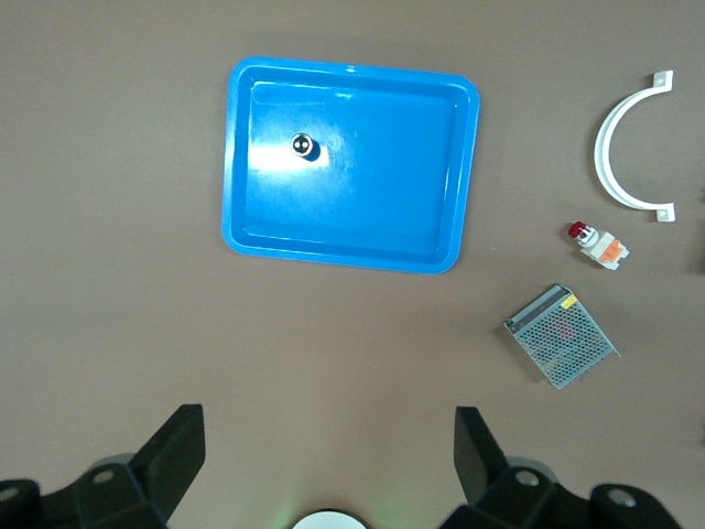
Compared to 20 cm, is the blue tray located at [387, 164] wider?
Yes.
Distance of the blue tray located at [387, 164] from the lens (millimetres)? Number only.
603
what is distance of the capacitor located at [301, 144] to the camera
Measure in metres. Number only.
0.553
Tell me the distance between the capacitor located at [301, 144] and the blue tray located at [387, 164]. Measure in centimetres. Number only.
12.6
